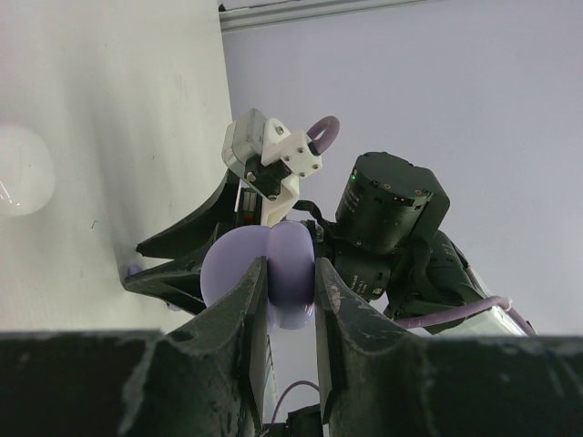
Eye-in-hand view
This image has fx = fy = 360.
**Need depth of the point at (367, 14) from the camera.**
0.753 metres

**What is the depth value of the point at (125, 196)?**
0.302 metres

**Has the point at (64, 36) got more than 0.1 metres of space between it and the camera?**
yes

